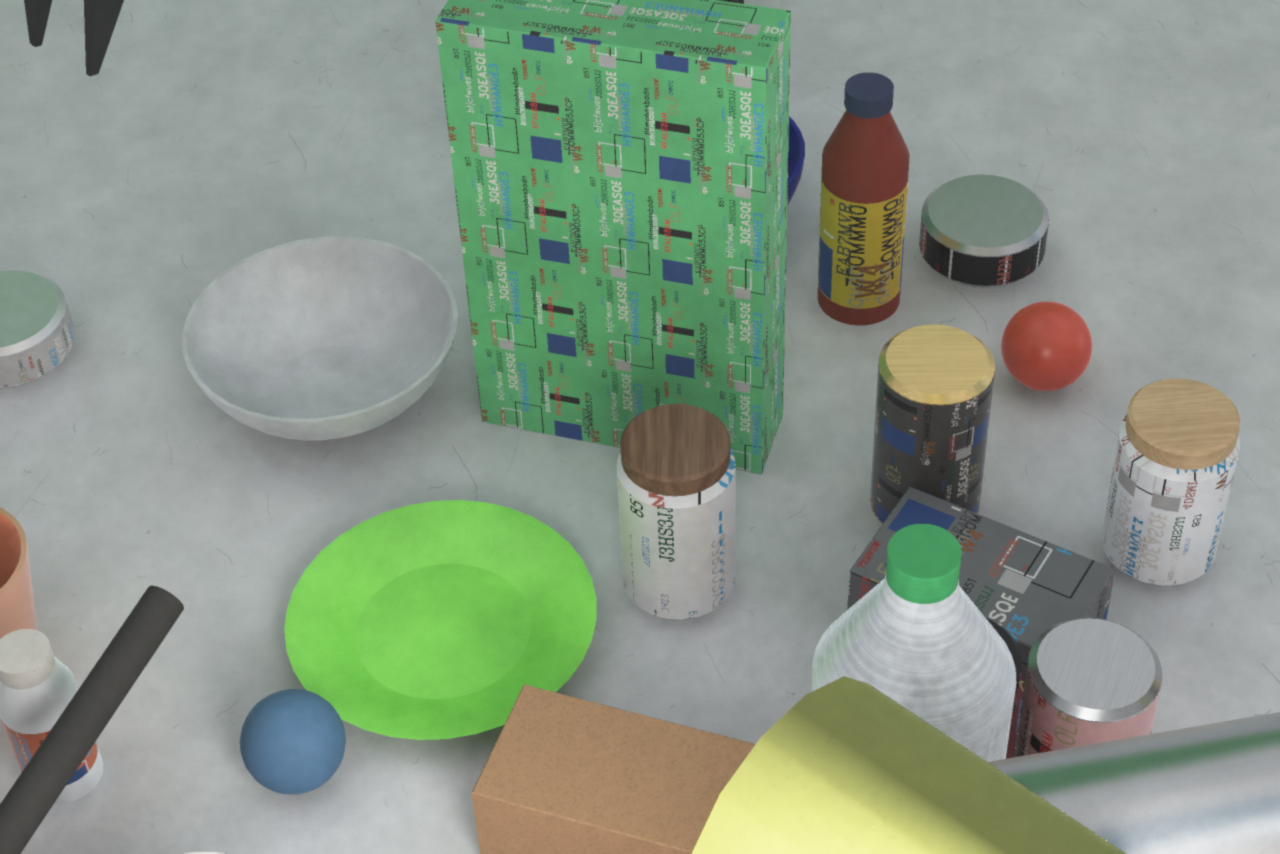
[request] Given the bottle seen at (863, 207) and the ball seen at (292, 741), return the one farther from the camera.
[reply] bottle
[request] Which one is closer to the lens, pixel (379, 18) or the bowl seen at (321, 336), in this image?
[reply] bowl seen at (321, 336)
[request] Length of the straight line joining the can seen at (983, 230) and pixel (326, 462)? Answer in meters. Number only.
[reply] 0.46
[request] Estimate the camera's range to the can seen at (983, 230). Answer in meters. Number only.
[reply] 1.47
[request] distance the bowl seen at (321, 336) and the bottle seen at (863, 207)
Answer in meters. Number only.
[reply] 0.37
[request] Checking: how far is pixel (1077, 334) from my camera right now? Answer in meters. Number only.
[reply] 1.37
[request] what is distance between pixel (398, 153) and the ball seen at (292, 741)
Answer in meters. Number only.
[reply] 0.57
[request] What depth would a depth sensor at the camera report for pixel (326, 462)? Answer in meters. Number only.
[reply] 1.39
